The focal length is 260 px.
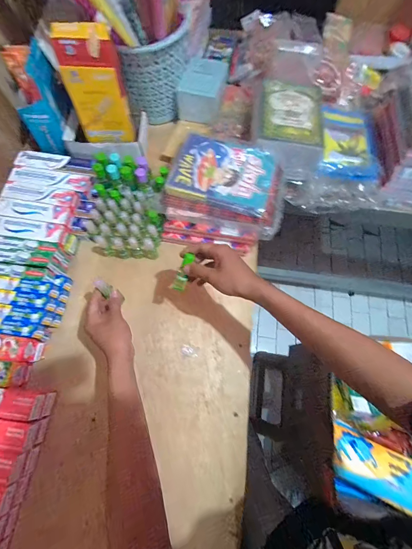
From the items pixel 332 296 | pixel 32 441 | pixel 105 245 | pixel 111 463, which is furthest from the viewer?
pixel 332 296

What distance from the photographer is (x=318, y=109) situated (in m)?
0.627

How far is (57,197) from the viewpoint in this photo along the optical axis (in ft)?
1.997

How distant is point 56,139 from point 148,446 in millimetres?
718

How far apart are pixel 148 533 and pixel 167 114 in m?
0.891

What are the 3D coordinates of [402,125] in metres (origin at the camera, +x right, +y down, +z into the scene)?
(0.460, -0.350, 0.616)

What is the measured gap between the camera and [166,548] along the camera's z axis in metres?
0.334

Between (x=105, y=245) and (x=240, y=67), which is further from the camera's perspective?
(x=240, y=67)

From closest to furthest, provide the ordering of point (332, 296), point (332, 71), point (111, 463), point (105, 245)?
point (111, 463) → point (105, 245) → point (332, 71) → point (332, 296)

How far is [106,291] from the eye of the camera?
0.492 meters

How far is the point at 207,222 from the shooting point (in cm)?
58.5

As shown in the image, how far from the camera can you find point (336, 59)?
725 mm

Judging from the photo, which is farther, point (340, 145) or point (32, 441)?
point (340, 145)

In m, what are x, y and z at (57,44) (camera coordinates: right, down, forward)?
(-0.278, -0.429, 0.491)

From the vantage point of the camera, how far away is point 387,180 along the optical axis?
2.055 feet

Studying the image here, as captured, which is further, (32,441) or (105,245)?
(105,245)

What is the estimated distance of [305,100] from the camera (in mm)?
631

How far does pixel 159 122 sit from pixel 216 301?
554mm

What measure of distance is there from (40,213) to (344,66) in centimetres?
87.3

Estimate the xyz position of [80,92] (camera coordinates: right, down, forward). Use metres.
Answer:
(-0.267, -0.386, 0.559)

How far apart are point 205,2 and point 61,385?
1.070 meters

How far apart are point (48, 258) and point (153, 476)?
0.451 m

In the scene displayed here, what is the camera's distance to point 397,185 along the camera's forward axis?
632 mm
